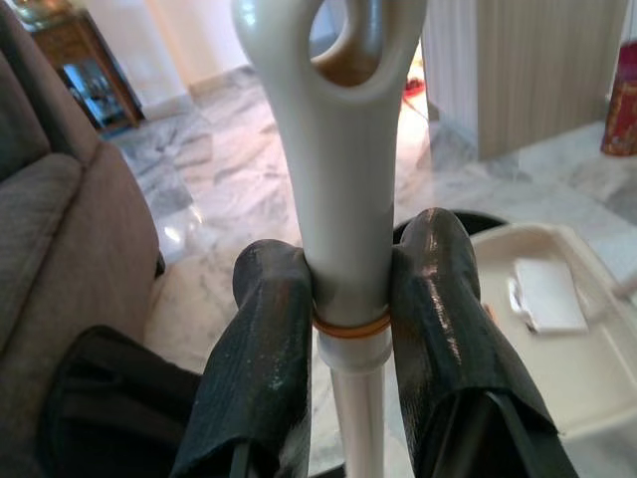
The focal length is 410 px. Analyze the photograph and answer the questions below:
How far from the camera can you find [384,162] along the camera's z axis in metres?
0.07

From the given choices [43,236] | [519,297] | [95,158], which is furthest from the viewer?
[95,158]

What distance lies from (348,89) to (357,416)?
108 millimetres

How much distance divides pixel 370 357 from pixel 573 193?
1.27 m

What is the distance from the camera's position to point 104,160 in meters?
1.07

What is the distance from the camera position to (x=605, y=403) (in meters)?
0.44

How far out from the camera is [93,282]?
87.8 centimetres

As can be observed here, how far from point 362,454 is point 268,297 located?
0.352 ft

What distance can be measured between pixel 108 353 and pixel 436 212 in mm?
777

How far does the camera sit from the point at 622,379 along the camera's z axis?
44.8 centimetres

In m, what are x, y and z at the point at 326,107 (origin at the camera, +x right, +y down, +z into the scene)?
(0.001, -0.020, 0.063)

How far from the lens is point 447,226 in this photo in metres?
0.10

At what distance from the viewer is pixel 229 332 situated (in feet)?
0.24

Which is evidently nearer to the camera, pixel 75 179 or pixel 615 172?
pixel 75 179

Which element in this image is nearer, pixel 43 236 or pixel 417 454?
pixel 417 454

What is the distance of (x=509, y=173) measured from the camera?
129.7 centimetres

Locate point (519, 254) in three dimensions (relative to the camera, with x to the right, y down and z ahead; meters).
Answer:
(0.263, 0.021, 0.542)
